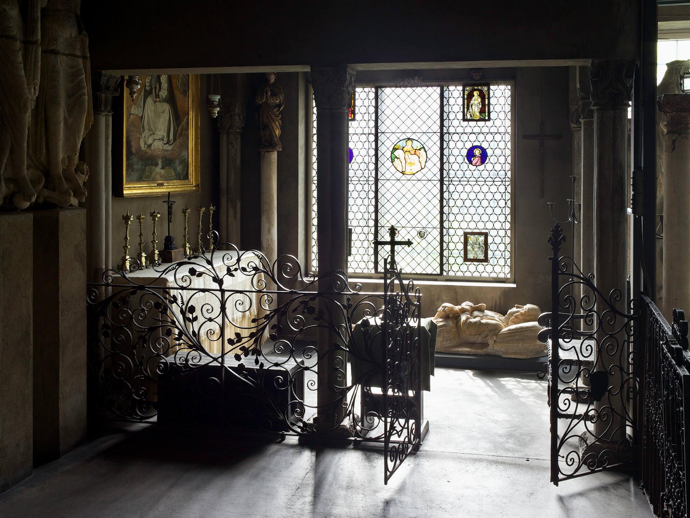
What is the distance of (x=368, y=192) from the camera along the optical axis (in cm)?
1101

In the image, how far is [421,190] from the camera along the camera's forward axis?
10.9m

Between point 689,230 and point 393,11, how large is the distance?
4.13 metres

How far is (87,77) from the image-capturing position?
19.2 feet

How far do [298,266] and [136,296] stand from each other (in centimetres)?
215

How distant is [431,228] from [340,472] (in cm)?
602

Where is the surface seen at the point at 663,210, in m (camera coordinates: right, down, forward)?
(3.52, -0.53, 8.24)

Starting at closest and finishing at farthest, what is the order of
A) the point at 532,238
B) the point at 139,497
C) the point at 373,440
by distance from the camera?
1. the point at 139,497
2. the point at 373,440
3. the point at 532,238

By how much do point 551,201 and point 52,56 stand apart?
6927 millimetres

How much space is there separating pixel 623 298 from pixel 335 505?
2588mm

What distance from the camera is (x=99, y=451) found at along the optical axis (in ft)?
18.6

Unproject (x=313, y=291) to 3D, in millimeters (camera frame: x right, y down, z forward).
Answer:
(-423, 437, 10092)

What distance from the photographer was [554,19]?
5594 millimetres

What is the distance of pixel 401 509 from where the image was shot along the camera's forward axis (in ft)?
15.4

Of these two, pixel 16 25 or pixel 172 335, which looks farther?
pixel 172 335

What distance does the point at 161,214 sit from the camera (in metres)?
8.97

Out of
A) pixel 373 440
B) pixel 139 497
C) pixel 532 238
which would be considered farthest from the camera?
pixel 532 238

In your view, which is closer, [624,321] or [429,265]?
[624,321]

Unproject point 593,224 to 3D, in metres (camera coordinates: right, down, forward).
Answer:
(2.24, -0.31, 6.73)

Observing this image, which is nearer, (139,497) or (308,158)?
(139,497)

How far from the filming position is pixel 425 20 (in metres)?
5.77

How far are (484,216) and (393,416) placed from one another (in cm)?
598

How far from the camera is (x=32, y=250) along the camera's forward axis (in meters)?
5.16
